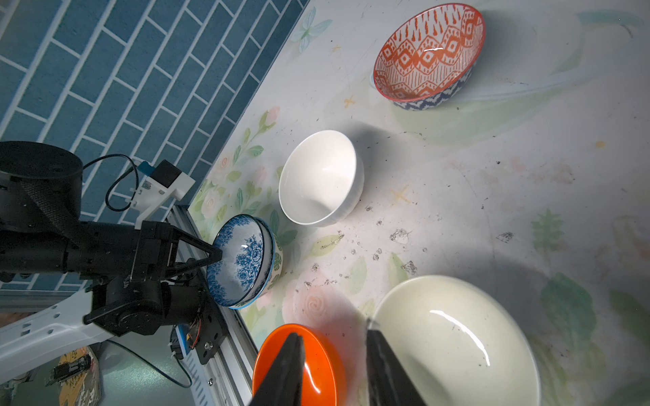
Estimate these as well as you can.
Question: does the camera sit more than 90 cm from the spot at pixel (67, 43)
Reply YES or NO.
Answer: NO

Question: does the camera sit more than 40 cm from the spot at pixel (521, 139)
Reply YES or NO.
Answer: NO

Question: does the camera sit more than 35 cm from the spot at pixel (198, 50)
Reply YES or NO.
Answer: YES

